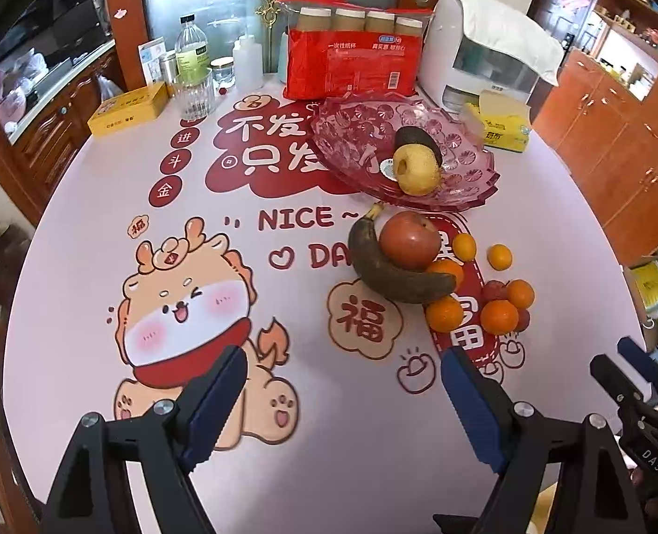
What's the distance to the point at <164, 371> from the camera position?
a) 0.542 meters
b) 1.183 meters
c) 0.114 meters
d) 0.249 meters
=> d
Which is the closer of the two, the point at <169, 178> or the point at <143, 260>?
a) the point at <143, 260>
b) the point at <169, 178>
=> a
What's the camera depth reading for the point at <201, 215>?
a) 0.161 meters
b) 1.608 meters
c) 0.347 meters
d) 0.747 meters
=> c
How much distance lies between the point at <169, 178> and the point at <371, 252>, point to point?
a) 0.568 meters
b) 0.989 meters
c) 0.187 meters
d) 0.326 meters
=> d
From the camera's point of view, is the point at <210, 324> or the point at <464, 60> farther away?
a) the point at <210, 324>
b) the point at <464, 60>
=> b
